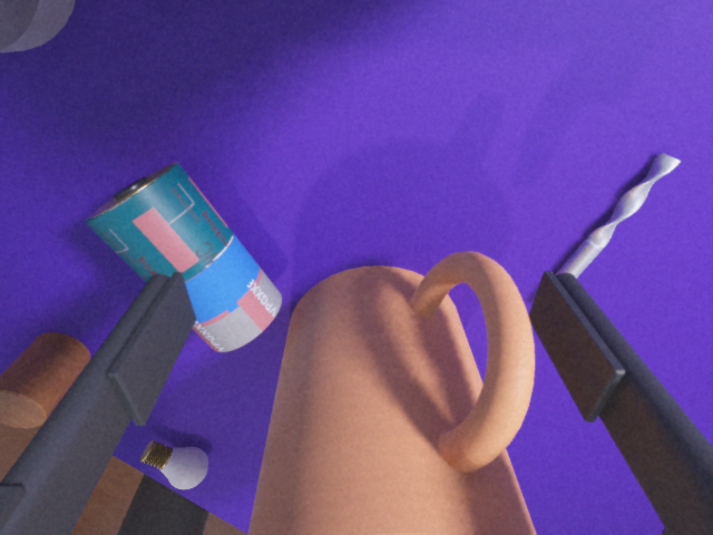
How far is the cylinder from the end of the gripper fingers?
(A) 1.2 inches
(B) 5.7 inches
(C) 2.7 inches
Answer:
B
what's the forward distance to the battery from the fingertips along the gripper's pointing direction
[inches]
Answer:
0.6 inches
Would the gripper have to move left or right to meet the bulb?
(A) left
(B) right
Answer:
A
